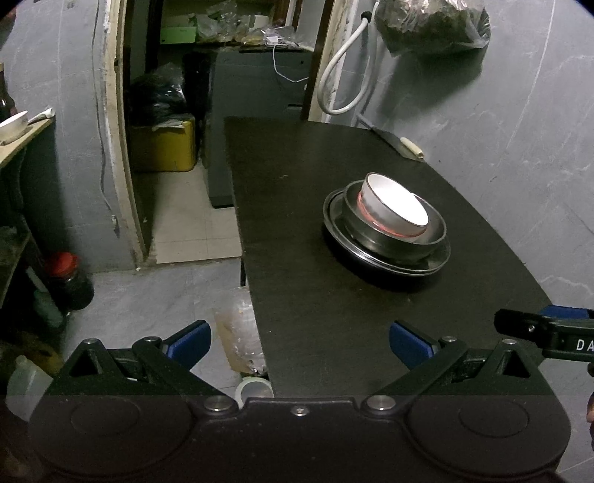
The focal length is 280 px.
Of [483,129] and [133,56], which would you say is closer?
[483,129]

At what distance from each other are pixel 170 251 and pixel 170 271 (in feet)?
0.404

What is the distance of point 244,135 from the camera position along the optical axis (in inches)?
20.63

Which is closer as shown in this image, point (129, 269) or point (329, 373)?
point (329, 373)

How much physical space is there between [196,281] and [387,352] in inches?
42.00

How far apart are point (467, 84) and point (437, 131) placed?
154 mm

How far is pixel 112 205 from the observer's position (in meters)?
0.881

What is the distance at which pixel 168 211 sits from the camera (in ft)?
4.686

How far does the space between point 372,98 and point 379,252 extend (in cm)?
76.3

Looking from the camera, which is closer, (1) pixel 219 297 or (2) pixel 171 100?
(1) pixel 219 297

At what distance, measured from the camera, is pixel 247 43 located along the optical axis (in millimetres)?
1078

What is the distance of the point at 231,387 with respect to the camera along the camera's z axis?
860 mm

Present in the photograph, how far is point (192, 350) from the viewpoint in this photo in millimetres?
117

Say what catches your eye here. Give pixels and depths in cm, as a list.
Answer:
- red-lidded jar (69, 277): 81.6 cm
- plastic bag (241, 342): 65.2 cm

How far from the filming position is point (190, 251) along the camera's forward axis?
1.262 metres

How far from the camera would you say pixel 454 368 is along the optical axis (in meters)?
0.078

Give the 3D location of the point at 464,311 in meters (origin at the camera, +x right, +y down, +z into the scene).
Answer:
(0.198, 0.067, 0.289)

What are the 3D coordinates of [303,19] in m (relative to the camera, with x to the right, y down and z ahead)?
(0.020, -1.470, 1.265)
